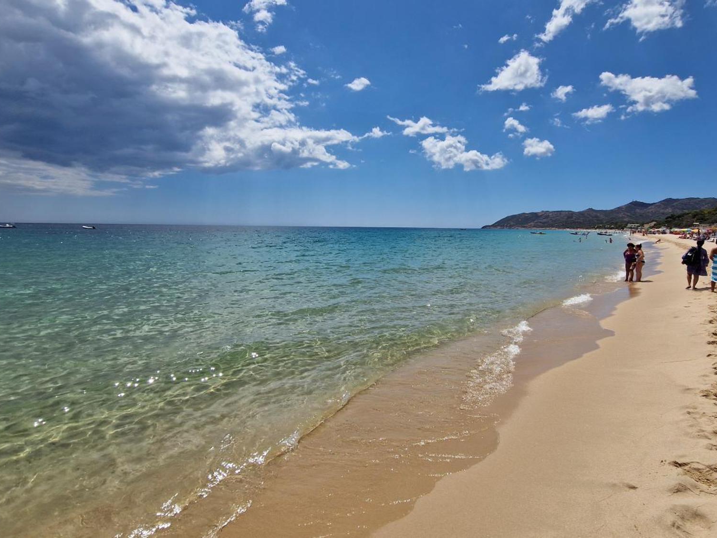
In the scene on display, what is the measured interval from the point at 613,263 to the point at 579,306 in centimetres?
2314

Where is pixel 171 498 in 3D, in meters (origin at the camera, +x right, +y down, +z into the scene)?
(-1.89, 2.33, 4.00)

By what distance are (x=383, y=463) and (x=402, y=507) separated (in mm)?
774

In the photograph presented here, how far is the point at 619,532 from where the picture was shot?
114 inches

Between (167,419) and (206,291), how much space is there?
1037 cm

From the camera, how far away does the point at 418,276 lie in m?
20.5

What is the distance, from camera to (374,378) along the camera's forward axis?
6902 mm

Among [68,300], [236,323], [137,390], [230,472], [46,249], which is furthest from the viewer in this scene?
[46,249]

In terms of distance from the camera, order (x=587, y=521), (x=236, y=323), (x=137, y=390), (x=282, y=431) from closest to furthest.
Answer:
(x=587, y=521)
(x=282, y=431)
(x=137, y=390)
(x=236, y=323)

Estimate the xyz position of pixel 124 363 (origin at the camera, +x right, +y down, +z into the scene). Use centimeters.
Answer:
(-454, 185, 772)

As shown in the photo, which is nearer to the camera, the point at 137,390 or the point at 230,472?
the point at 230,472

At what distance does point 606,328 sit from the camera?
9816 mm

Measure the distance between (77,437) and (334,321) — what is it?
629 cm

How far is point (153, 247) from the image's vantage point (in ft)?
150

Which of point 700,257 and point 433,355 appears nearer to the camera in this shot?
point 433,355

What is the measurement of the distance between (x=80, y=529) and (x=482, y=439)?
4251 millimetres

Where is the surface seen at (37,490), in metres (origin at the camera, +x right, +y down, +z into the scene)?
(-3.39, 2.35, 4.25)

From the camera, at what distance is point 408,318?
36.3ft

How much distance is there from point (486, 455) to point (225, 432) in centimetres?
337

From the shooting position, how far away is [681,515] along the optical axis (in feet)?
9.61

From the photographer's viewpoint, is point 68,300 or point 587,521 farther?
point 68,300

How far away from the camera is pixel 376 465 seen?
4321 mm

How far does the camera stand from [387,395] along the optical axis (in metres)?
6.18
